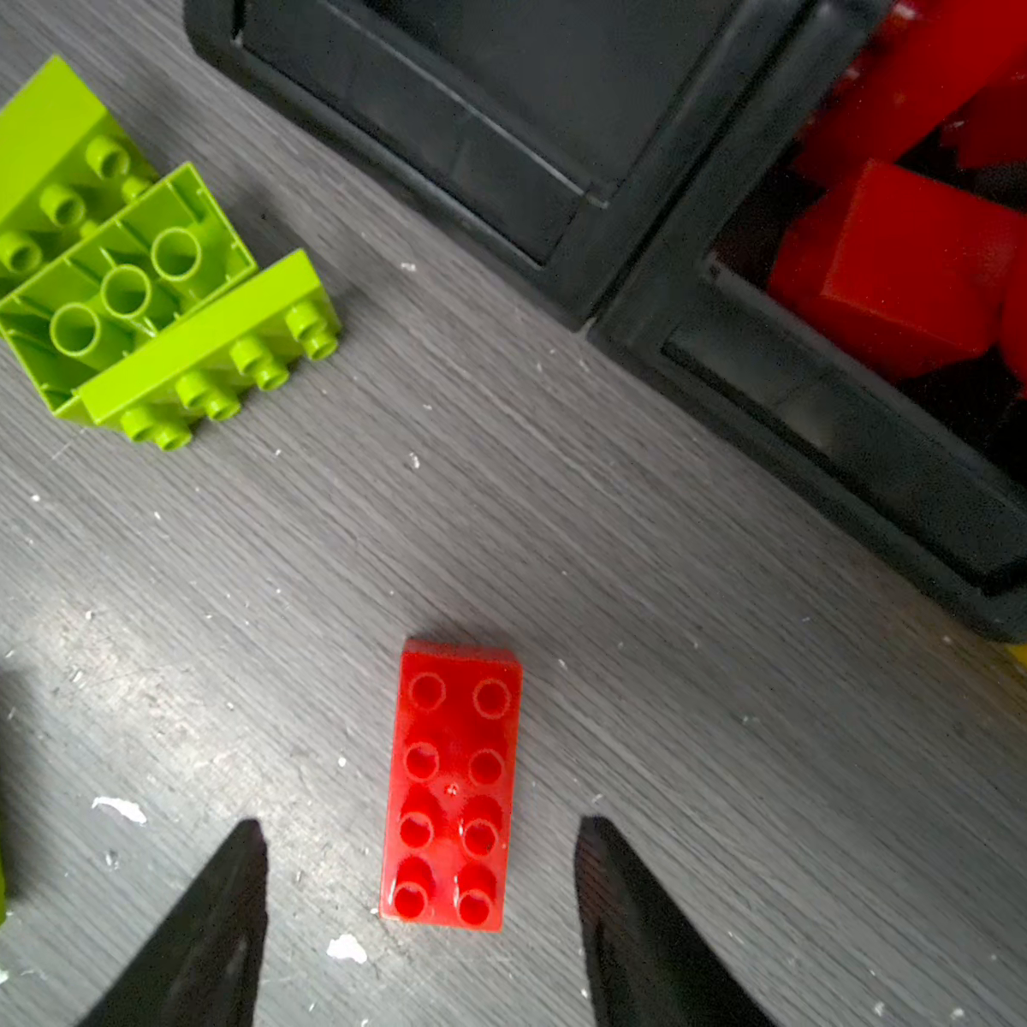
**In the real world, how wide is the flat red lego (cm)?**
3.1 centimetres

